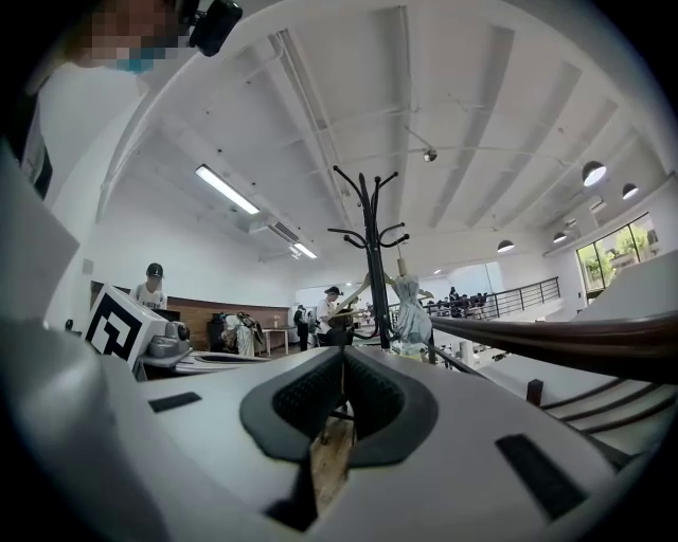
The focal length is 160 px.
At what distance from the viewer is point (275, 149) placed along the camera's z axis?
1990 millimetres

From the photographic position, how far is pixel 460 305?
4787 mm

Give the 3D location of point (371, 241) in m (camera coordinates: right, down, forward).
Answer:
(0.107, -0.106, 0.574)

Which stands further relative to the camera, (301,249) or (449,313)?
(449,313)

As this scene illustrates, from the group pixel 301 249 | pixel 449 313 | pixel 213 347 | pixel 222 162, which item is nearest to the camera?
pixel 222 162

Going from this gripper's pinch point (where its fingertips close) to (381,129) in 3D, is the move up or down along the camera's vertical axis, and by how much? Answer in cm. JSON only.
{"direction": "up", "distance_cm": 219.2}

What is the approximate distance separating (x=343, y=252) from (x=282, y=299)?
8.222 ft

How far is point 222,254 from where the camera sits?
3234 millimetres

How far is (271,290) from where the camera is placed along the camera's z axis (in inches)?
180.83

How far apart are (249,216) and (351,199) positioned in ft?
7.34

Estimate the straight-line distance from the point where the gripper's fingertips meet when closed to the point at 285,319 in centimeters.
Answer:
538.9

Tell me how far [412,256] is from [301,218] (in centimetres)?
350.6

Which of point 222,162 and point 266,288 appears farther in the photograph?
point 266,288

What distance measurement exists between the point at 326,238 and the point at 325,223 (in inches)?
30.39

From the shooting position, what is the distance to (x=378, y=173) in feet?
9.04

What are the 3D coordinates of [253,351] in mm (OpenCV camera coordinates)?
(-1739, 1598, 2728)

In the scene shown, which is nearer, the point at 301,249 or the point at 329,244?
the point at 301,249

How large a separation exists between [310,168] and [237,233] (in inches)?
95.50

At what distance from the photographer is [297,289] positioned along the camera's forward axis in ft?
17.16

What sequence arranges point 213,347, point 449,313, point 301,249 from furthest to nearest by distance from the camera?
1. point 449,313
2. point 301,249
3. point 213,347

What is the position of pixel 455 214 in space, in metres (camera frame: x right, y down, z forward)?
(3.234, -1.625, 3.903)

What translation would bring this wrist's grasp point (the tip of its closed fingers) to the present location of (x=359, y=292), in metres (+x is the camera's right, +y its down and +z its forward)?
(0.074, 0.031, 0.501)

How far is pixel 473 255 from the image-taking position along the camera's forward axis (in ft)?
14.46

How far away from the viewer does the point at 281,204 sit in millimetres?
3169

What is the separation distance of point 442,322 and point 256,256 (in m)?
4.62

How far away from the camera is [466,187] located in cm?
294.5

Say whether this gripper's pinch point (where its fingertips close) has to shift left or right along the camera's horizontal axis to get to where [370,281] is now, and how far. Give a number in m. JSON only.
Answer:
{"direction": "right", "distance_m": 0.108}
